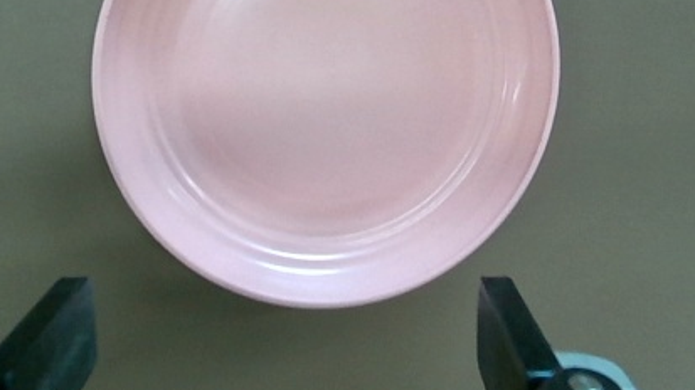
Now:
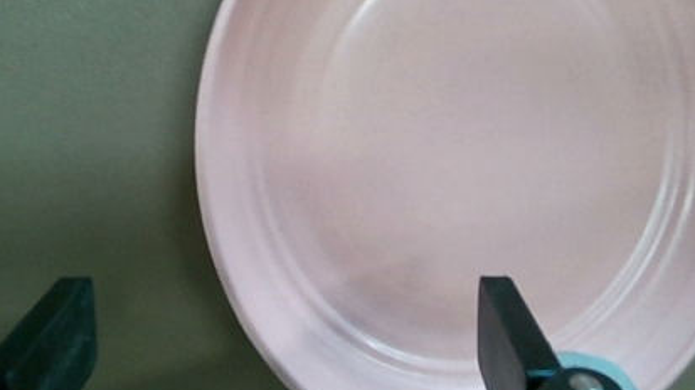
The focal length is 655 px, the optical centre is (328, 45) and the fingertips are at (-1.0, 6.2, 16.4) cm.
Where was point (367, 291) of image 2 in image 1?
[234, 185]
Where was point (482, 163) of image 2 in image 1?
[329, 99]
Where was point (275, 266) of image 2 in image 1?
[164, 171]
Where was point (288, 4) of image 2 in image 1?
out of view
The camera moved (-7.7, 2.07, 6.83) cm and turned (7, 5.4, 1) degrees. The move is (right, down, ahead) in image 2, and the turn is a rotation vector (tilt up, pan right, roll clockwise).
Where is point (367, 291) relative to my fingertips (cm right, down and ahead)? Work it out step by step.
In image 1: (234, 185)
Lens distortion: small
With the camera's turn undone = (234, 185) rotated by (-7, -5.4, -1) degrees = (169, 277)
Shift in x = 169 - 367 = -198 px
Pixels from centre = 169 - 328 = -159 px
Depth = (focal length * move right - pixels from centre * move ahead) / shift = (655 * (-7.7) - (-159) * 6.83) / (-198) = (-5043.5 - (-1085.97)) / (-198) = -3957.53 / (-198) = 20.0 cm
Right of the camera = (x - centre x) * depth / focal length = (367 - 328) * 20.0 / 655 = 1.2 cm
Down from the camera = (y - centre y) * depth / focal length = (291 - 45) * 20.0 / 655 = 7.5 cm
From the fingertips = (right, down, depth) - fingertips = (1.2, 7.5, 20.0) - (-1.0, 6.2, 16.4) = (2.2, 1.3, 3.6) cm
Between the fingers? no
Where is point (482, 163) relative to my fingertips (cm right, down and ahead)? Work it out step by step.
In image 1: (329, 99)
Lens distortion: small
With the camera's turn undone = (329, 99) rotated by (-7, -5.4, -1) degrees = (268, 182)
Shift in x = 268 - 482 = -214 px
Pixels from centre = 268 - 328 = -60 px
Depth = (focal length * move right - pixels from centre * move ahead) / shift = (655 * (-7.7) - (-60) * 6.83) / (-214) = (-5043.5 - (-409.8)) / (-214) = -4633.7 / (-214) = 21.7 cm
Right of the camera = (x - centre x) * depth / focal length = (482 - 328) * 21.7 / 655 = 5.1 cm
Down from the camera = (y - centre y) * depth / focal length = (163 - 45) * 21.7 / 655 = 3.9 cm
From the fingertips = (right, down, depth) - fingertips = (5.1, 3.9, 21.7) - (-1.0, 6.2, 16.4) = (6.1, -2.3, 5.3) cm
Between the fingers? no
